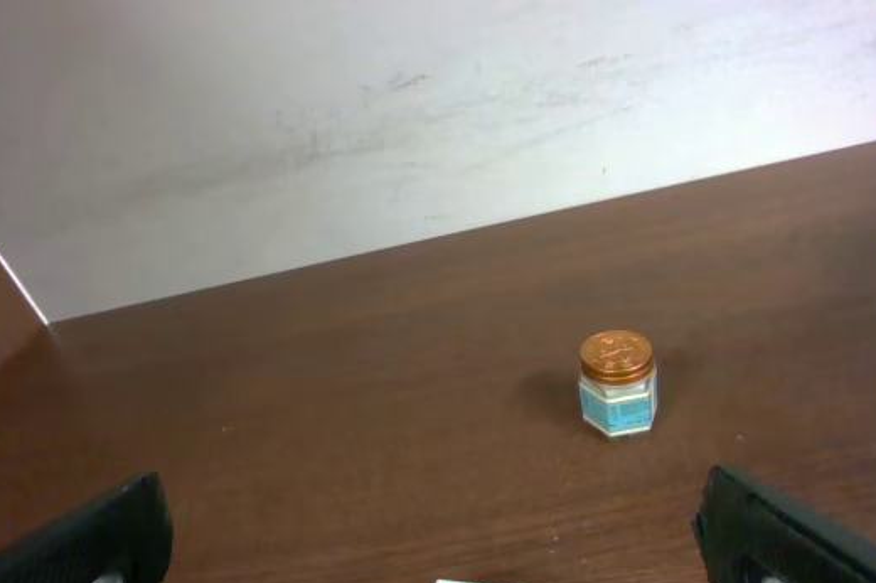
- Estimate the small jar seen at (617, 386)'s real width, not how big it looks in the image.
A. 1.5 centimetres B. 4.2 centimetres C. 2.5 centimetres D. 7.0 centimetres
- B. 4.2 centimetres
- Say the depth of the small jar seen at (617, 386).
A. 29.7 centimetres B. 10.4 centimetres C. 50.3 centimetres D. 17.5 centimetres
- A. 29.7 centimetres
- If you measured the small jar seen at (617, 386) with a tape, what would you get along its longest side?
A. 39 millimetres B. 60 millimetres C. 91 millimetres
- B. 60 millimetres
